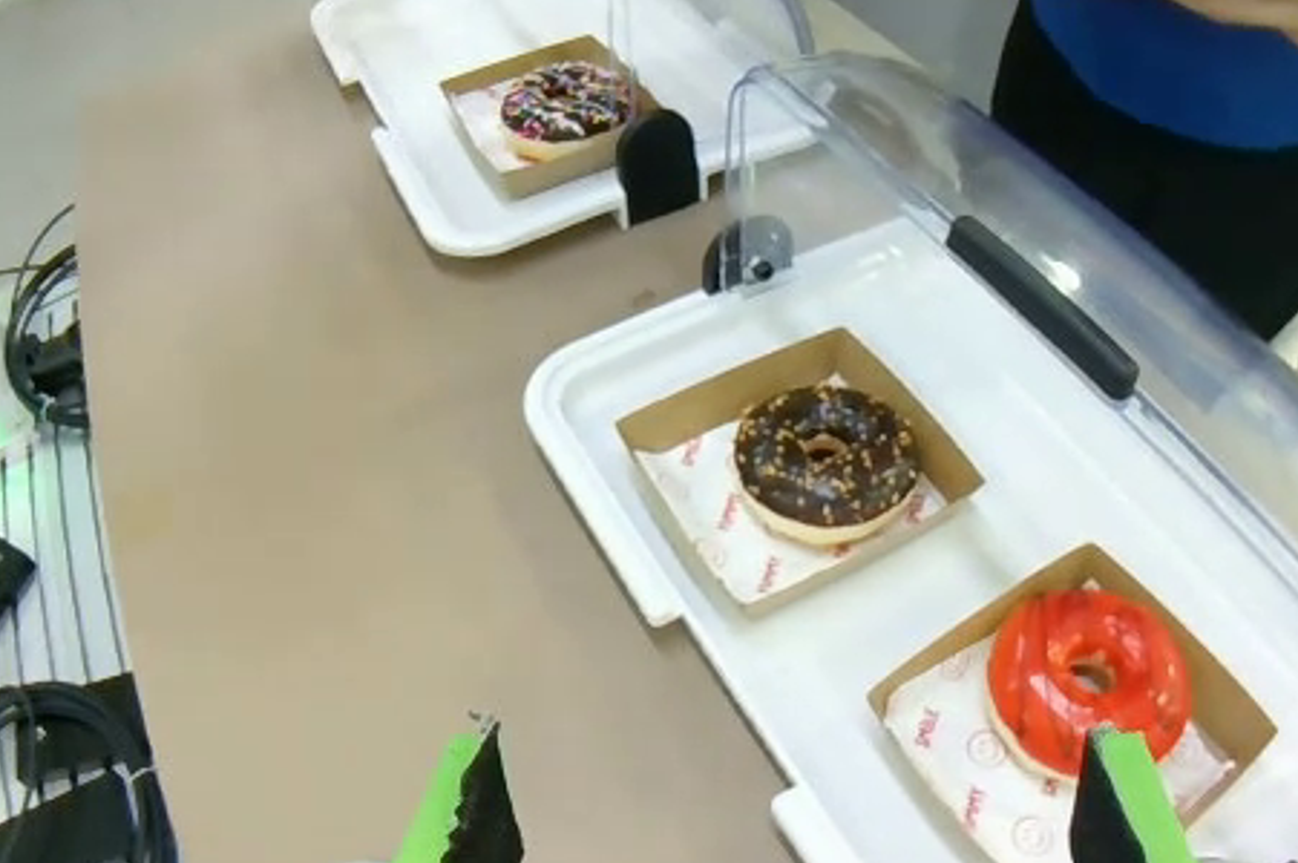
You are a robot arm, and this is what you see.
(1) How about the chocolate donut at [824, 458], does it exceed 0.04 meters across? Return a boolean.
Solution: True
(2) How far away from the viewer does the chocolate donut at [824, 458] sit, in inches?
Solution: In this image, the depth of the chocolate donut at [824, 458] is roughly 20.2 inches.
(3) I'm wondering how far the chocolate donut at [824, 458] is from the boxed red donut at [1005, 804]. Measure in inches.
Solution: The chocolate donut at [824, 458] lies at a distance from the boxed red donut at [1005, 804] of about 7.4 inches.
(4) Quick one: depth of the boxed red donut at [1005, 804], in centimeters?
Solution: Relative to the camera, the boxed red donut at [1005, 804] sits at a depth of 43.3 centimeters.
